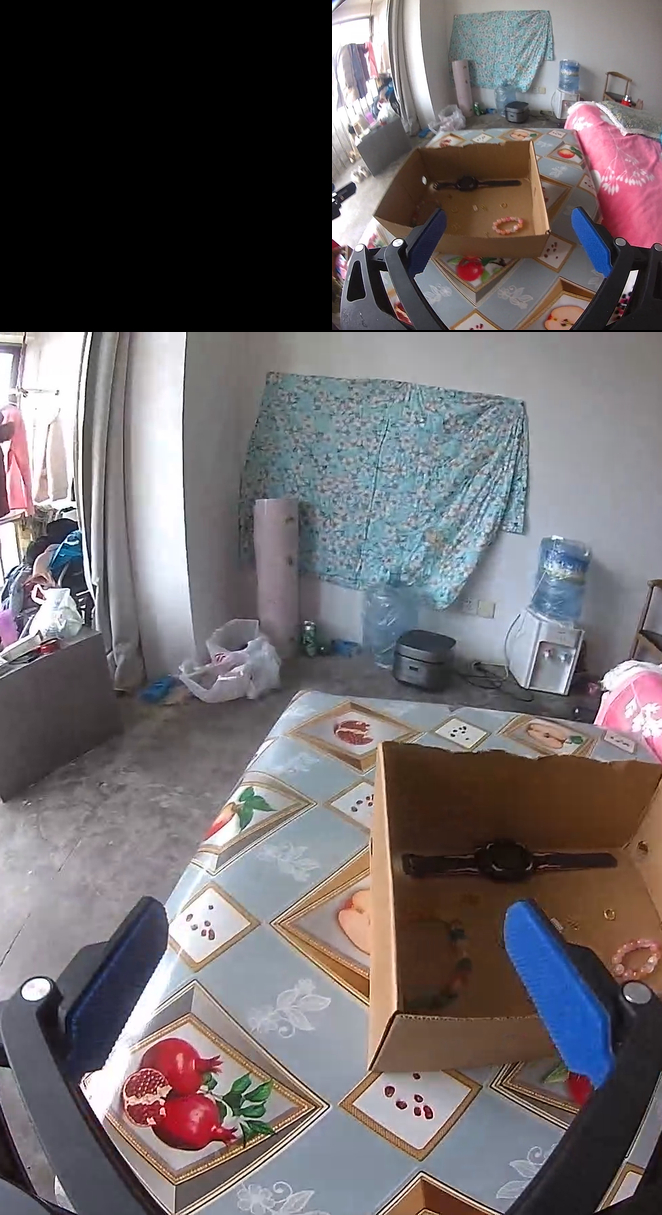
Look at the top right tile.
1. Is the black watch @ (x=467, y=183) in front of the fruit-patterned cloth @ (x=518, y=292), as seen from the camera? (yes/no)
No
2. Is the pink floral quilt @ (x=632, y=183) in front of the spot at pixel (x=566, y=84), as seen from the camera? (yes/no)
Yes
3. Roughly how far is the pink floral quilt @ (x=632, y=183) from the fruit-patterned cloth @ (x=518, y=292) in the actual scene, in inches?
14.6
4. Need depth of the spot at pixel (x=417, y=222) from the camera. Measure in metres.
0.321
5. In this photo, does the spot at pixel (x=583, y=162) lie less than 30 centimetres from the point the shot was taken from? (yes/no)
No
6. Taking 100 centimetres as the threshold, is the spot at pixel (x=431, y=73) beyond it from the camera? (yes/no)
Yes
